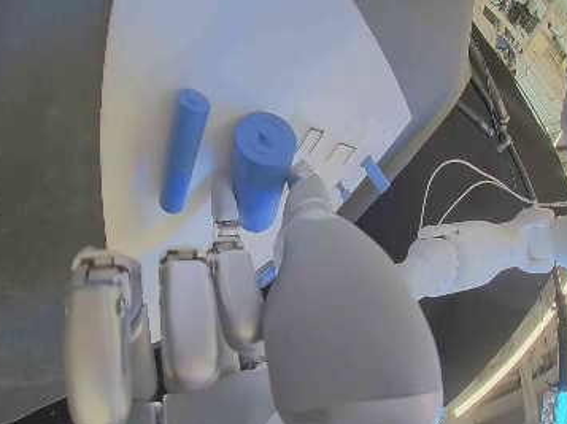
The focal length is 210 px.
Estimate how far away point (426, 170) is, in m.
0.587
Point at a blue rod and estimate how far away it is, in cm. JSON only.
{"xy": [183, 150], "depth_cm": 8.0}
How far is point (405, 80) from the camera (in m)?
0.180
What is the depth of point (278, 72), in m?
0.095
